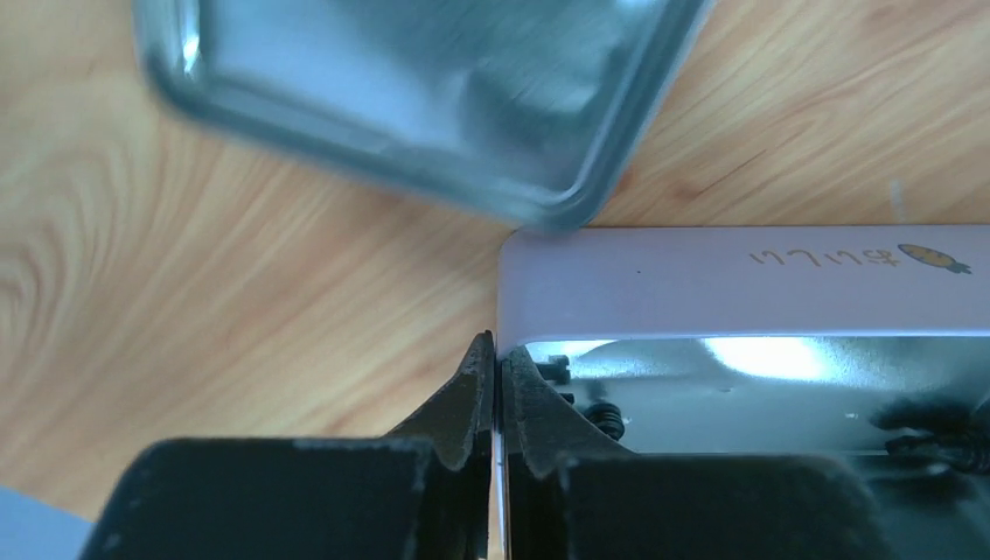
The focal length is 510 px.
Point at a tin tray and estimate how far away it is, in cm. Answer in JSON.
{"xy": [479, 102], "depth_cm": 13.3}
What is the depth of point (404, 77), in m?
0.130
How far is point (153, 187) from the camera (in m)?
0.151
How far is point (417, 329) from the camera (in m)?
0.184
